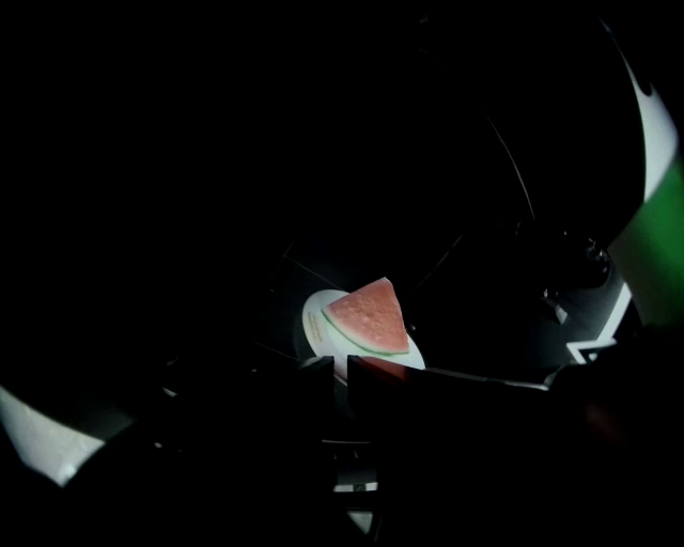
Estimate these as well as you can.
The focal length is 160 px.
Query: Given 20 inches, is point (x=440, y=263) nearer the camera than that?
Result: Yes
